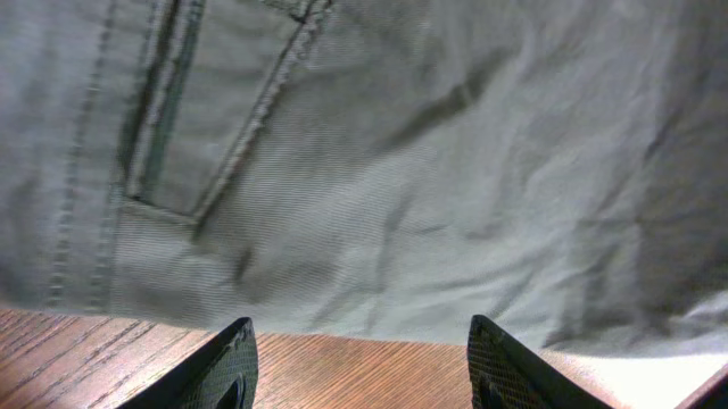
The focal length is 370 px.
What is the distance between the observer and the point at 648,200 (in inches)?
7.34

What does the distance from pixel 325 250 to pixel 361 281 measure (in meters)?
0.02

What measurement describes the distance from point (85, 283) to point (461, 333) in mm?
150

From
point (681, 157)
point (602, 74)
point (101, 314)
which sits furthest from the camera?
point (681, 157)

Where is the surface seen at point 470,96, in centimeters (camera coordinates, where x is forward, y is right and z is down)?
(13.2, 3.8, -3.9)

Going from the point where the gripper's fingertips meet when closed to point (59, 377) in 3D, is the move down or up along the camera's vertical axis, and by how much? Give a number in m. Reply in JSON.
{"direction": "down", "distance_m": 0.022}

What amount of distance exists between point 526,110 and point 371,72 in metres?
0.07

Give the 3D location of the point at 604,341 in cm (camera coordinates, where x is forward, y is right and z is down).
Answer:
(21.5, 14.1, 8.0)

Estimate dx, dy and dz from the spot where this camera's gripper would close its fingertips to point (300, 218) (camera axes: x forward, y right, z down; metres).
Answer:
(0.030, -0.021, -0.029)

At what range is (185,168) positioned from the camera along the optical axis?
0.11 metres

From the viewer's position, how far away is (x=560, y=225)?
0.17 m

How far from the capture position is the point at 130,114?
10.2 centimetres

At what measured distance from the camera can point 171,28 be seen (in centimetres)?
9.9

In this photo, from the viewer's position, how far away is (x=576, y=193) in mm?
166

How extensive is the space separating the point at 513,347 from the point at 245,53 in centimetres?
10.2

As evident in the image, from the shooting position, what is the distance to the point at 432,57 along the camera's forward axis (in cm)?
12.3

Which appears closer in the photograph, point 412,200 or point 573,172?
point 412,200

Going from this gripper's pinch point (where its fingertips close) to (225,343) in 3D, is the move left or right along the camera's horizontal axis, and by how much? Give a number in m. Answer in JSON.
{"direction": "left", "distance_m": 0.028}

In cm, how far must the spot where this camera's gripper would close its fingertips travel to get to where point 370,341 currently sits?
6.8

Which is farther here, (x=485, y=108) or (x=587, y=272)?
(x=587, y=272)

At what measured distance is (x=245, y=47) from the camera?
0.11m

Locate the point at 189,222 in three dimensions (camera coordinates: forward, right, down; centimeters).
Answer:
(11.7, -5.6, 0.5)

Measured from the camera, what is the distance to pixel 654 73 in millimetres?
161

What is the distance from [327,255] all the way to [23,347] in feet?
0.32

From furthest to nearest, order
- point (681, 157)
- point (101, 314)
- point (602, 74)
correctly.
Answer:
point (681, 157) > point (602, 74) > point (101, 314)

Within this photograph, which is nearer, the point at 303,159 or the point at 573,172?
the point at 303,159
